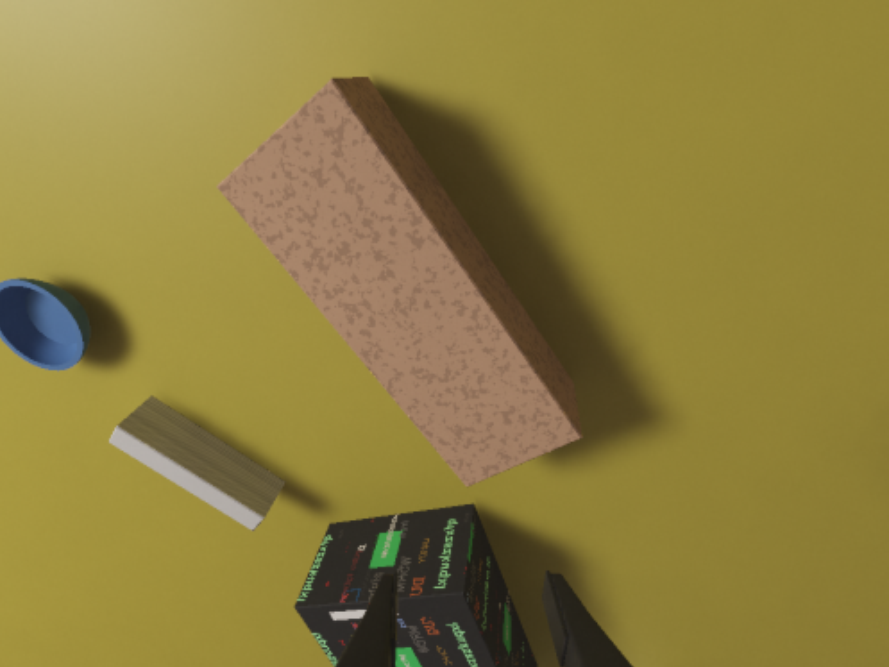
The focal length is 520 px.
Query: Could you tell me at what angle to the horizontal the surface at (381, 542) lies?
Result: About 90 deg
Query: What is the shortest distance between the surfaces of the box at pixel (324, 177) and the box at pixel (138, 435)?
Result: About 6 inches
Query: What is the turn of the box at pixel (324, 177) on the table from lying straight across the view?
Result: About 55 deg
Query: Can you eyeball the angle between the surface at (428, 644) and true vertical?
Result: About 90 deg
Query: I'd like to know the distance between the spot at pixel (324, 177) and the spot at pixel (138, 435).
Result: About 9 inches
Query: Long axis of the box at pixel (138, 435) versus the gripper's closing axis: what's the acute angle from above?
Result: About 36 deg
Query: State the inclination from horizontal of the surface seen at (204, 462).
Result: About 90 deg
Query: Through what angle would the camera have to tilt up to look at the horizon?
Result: About 63 deg
